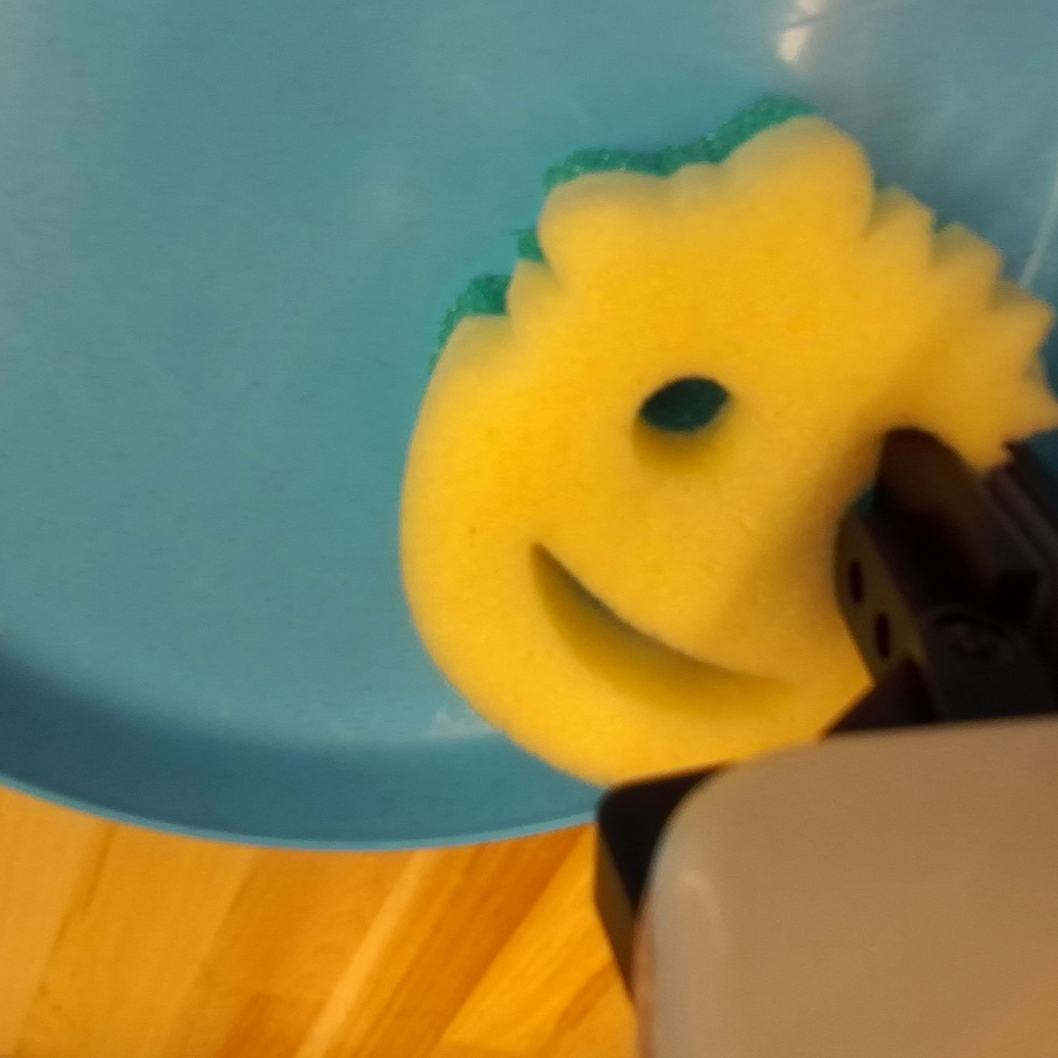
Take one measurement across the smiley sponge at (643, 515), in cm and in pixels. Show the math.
Actual span ≈ 9.7 cm
Edge pixels: (491, 720), (886, 190)
Span in the image = sqrt((886 - 491)^2 + (720 - 190)^2) = 661 px
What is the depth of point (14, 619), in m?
0.20
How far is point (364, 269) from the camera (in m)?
0.17
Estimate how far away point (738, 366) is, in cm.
14.2
